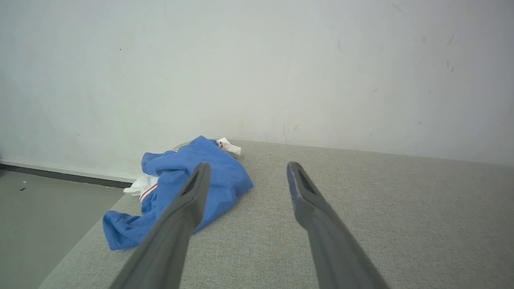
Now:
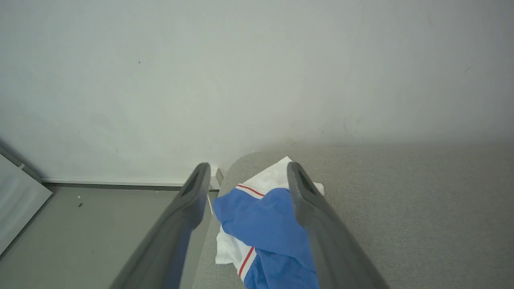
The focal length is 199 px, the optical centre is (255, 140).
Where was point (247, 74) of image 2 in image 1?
[197, 69]
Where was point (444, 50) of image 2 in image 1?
[339, 60]
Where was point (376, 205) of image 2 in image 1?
[278, 161]
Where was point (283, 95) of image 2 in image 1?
[225, 90]
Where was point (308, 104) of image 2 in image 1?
[245, 101]
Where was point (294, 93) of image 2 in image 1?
[233, 89]
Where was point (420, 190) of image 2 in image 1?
[318, 156]
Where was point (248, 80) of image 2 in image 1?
[197, 74]
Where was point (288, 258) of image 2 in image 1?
[181, 168]
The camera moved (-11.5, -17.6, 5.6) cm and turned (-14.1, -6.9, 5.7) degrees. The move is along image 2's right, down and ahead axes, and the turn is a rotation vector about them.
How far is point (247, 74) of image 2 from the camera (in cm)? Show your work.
In image 1: (197, 69)
Lens distortion: small
Without the rotation = (197, 69) rotated by (14.1, 6.9, -5.7) degrees = (207, 17)
Shift in y = 17 - 74 = -57 px
Pixels from centre = 17 - 140 = -123 px
Depth = (focal length * move down - pixels from centre * move ahead) / shift = (199 * (-17.6) - (-123) * 5.6) / (-57) = (-3502.4 - (-688.8)) / (-57) = -2813.6 / (-57) = 49.4 cm
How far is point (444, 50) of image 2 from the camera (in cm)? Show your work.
In image 1: (339, 60)
Lens distortion: too large to triangulate
Depth by eye: about 36.4 cm
